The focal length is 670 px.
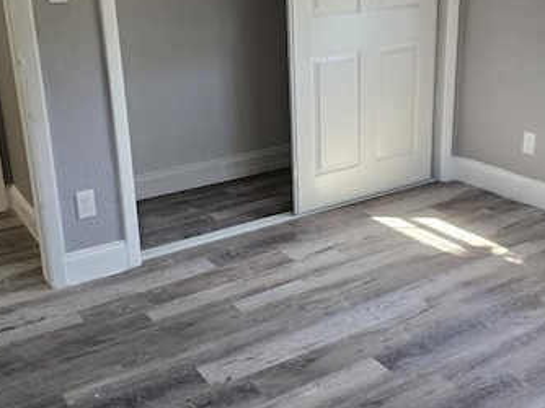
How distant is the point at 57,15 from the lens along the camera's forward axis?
264 cm

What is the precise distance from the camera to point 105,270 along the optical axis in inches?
119

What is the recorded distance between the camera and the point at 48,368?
2393 mm

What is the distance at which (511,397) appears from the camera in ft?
6.96

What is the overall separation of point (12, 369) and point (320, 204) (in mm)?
1775

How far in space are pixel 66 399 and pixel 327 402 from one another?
843mm

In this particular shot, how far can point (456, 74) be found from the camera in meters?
3.78

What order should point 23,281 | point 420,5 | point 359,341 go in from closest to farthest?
1. point 359,341
2. point 23,281
3. point 420,5

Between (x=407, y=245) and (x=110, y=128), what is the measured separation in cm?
147

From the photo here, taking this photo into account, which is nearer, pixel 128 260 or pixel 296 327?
pixel 296 327

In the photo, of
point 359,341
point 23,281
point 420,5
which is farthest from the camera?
point 420,5

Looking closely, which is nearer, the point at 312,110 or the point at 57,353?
the point at 57,353

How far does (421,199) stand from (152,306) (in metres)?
1.70

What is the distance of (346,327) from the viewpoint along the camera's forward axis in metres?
2.54

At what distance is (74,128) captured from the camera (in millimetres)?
2800

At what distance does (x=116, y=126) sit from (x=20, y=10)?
0.60m

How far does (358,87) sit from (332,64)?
223mm

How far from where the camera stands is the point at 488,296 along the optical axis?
2702mm

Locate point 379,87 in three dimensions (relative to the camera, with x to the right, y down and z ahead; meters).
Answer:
(0.59, -0.64, 3.59)

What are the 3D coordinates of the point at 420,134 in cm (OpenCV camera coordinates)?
(87, -41, 386)

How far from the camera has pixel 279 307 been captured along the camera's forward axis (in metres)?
2.70

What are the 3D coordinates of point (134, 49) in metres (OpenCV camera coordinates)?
(-0.77, -0.86, 3.70)

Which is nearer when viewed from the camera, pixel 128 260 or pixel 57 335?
pixel 57 335
